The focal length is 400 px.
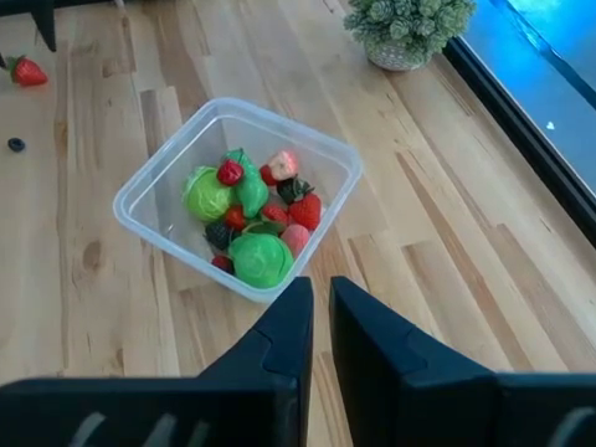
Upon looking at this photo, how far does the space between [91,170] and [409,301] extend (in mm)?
363

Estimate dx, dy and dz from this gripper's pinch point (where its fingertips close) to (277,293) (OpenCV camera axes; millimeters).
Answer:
(-23, 38, 221)

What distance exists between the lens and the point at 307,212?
15.11 inches

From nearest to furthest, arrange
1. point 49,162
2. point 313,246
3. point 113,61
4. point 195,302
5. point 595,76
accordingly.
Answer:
point 313,246 < point 195,302 < point 49,162 < point 113,61 < point 595,76

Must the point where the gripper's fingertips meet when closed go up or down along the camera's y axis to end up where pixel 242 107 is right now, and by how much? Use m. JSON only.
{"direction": "up", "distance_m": 0.137}

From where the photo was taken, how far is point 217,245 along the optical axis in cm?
38.3

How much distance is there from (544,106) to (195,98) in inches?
70.25

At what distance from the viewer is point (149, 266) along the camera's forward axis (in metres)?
0.380

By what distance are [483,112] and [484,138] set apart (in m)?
0.048

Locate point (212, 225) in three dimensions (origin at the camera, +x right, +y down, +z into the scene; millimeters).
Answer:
(-82, 2, 386)

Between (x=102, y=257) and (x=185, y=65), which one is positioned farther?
(x=185, y=65)

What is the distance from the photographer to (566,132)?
1.700 m

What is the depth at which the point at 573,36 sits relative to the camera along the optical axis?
2.114 m

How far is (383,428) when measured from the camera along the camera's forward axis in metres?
0.066

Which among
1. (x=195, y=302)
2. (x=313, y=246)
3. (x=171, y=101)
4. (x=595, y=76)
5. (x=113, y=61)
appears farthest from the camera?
(x=595, y=76)

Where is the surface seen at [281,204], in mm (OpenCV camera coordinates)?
(-17, -19, 407)

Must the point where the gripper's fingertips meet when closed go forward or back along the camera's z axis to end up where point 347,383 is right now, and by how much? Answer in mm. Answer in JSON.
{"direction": "back", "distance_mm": 23}

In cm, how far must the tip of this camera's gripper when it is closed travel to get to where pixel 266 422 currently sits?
7.4

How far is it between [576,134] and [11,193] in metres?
1.963

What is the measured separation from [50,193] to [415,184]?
15.61 inches

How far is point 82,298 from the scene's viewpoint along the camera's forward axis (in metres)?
0.359

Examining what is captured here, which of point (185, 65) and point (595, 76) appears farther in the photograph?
point (595, 76)

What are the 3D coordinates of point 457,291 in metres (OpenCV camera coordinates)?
(0.150, 0.064, 0.387)

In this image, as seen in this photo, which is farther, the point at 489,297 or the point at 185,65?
the point at 185,65

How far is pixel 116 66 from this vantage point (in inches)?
21.29

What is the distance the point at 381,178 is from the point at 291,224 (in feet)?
0.430

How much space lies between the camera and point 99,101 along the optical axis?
50.2 centimetres
